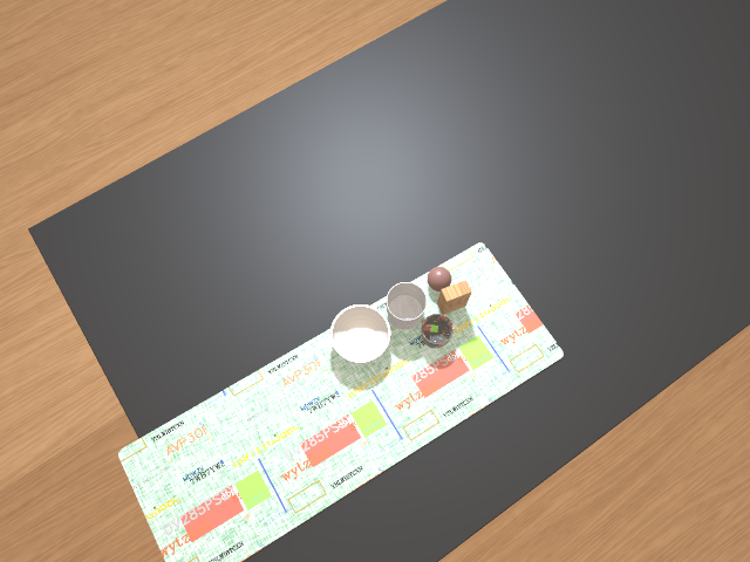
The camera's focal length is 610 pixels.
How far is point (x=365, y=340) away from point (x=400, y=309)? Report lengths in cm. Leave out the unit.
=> 7.6
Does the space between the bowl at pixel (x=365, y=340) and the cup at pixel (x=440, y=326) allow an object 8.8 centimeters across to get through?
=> No
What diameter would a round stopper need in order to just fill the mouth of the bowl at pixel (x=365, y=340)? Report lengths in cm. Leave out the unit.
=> 8.5
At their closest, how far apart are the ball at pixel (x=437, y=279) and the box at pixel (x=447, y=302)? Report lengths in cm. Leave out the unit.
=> 1.1
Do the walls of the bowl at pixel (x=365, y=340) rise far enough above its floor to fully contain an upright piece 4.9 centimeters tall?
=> No
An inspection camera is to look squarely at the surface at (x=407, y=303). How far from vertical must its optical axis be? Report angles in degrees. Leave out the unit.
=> 0
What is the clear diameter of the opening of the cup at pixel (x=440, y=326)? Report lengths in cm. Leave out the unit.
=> 4.6
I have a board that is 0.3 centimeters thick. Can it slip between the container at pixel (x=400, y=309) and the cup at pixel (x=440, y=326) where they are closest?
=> Yes
